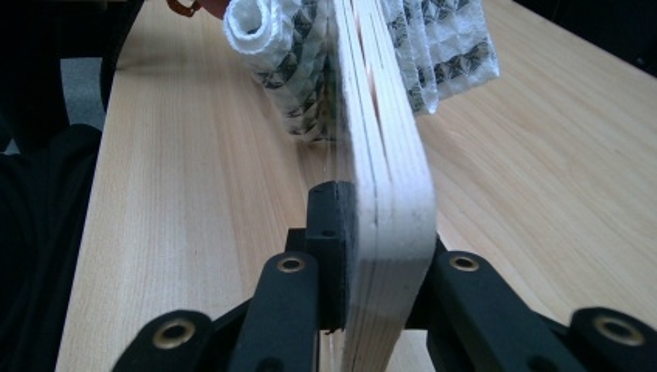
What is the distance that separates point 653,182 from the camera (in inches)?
10.63

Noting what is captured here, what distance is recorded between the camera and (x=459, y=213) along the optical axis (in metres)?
0.228

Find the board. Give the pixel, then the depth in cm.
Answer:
[388,155], 5.9 cm

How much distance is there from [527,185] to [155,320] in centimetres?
26.8

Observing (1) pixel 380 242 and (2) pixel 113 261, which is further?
(2) pixel 113 261

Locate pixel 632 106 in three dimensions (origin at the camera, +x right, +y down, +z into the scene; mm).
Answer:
(321, -84, 352)

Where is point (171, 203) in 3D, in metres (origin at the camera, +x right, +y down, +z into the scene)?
(-0.098, 0.011, 0.210)

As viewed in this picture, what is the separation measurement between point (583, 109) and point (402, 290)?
38.4cm

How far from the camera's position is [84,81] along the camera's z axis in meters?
1.224

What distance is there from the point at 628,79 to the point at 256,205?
457mm

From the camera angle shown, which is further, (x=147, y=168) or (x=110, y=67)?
(x=110, y=67)

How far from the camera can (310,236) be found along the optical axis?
0.079 meters

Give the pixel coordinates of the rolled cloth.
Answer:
(287, 53)

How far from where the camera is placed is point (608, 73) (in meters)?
0.402

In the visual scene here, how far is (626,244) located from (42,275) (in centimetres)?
38.7

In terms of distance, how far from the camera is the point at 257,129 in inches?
10.58

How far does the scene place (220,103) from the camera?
0.289 metres

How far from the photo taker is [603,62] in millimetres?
422
